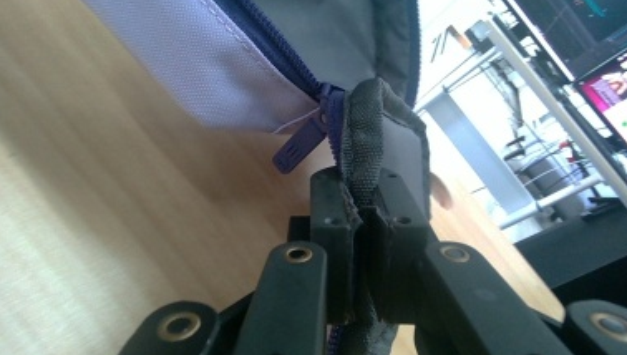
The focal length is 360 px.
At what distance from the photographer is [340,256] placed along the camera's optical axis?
77 millimetres

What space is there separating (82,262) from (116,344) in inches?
1.23

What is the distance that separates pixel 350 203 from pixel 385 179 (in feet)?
0.04

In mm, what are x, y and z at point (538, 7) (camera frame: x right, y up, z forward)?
(1033, 783, 1613)

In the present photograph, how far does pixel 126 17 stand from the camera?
8.5 centimetres

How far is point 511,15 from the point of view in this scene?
163.4 centimetres

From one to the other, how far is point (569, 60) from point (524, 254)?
0.94 m

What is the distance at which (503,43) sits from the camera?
138.4cm

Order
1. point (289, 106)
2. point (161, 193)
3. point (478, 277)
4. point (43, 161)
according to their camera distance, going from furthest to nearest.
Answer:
point (161, 193) > point (43, 161) > point (289, 106) > point (478, 277)

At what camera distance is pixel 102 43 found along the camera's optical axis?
0.19 metres

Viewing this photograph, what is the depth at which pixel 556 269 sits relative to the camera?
5.018 feet

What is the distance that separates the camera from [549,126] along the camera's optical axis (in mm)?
2763

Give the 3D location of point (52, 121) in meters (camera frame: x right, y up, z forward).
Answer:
(-0.108, 0.023, 0.150)

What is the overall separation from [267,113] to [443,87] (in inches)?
78.58

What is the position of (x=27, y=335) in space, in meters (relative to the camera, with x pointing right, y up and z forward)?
(-0.087, -0.048, 0.111)

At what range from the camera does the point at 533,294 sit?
41.0cm

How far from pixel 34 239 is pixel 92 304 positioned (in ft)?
0.10

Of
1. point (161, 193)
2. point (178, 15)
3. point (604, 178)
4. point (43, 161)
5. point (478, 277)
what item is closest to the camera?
point (478, 277)

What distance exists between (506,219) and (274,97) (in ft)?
6.57

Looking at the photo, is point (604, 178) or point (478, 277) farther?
point (604, 178)

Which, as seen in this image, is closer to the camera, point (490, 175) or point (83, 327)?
point (83, 327)

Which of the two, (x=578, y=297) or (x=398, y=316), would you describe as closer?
(x=398, y=316)

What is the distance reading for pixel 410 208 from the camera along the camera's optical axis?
3.16 inches
